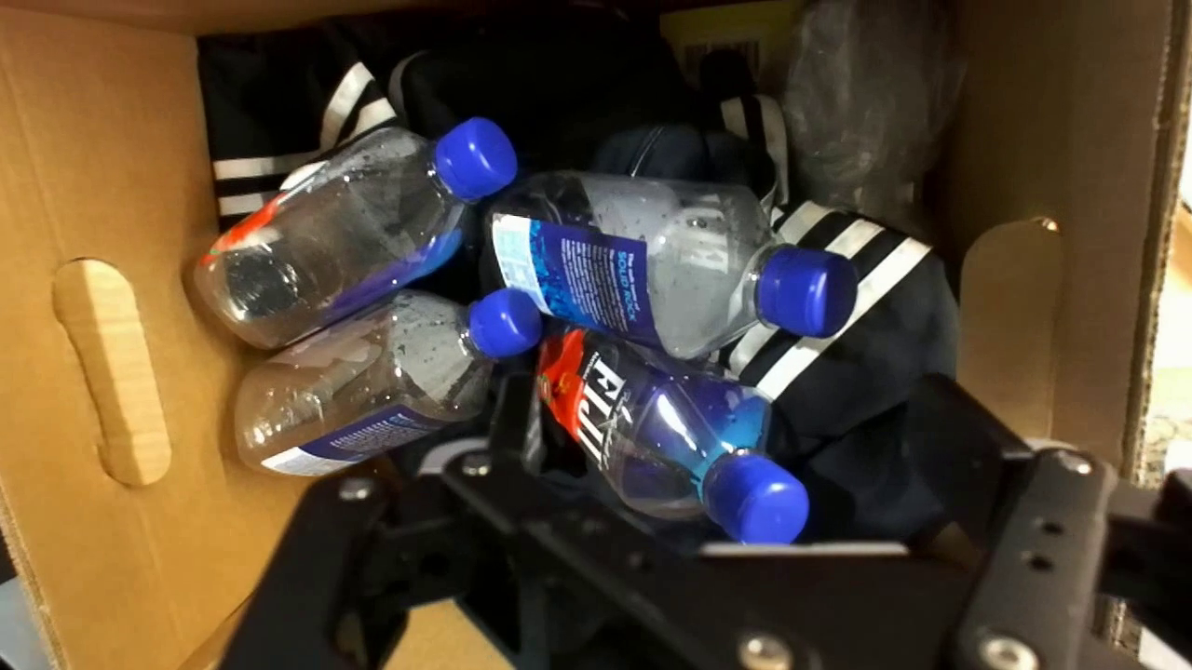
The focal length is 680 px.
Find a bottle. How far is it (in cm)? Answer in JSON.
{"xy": [358, 231], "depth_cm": 30.0}
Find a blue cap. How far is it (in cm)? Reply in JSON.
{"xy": [473, 150], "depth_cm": 28.2}
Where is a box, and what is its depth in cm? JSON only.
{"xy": [142, 522], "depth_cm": 32.6}
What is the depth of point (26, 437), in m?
0.27
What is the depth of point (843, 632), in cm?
8.3
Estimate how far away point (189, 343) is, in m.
0.36
